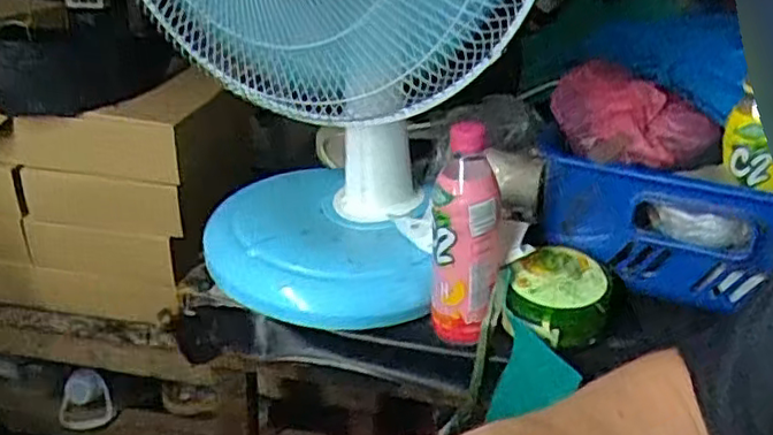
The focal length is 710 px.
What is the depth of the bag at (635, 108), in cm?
71.1
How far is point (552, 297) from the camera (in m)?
0.657
